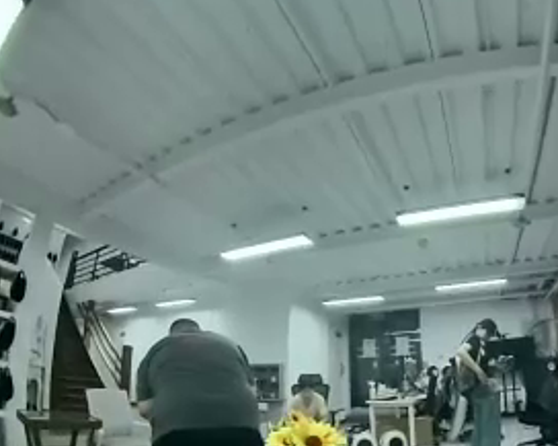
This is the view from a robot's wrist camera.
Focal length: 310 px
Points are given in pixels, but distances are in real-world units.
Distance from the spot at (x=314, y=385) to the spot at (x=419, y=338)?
I'd say 182.0 centimetres.
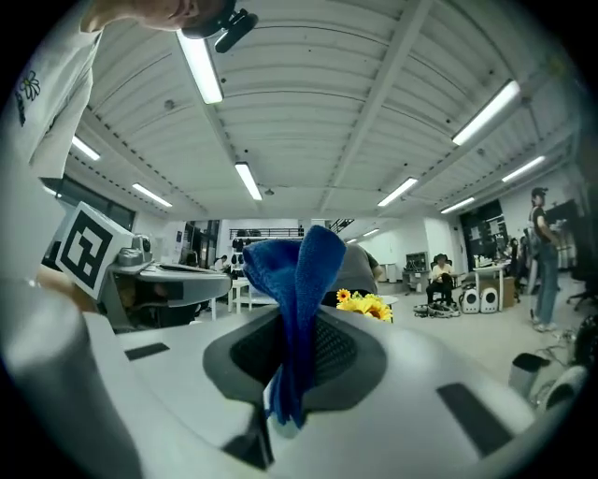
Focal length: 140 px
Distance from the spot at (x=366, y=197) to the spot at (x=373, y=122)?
I'd say 230.1 centimetres.
